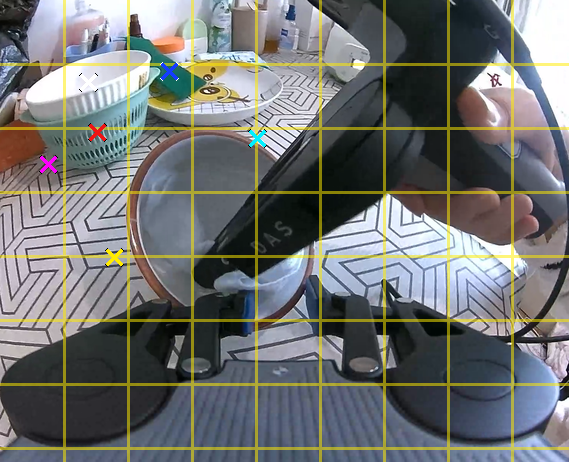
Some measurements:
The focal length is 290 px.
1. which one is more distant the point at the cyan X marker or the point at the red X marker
The point at the cyan X marker, I'd say.
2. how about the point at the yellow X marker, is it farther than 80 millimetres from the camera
Yes
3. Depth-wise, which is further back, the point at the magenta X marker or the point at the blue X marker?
The point at the blue X marker is the more distant one.
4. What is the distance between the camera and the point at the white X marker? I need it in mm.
I'd say 239 millimetres.
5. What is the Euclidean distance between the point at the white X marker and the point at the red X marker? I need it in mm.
Somewhere around 108 millimetres.
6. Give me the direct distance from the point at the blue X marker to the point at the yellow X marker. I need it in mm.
roughly 295 millimetres
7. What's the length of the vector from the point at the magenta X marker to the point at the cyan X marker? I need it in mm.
About 263 millimetres.
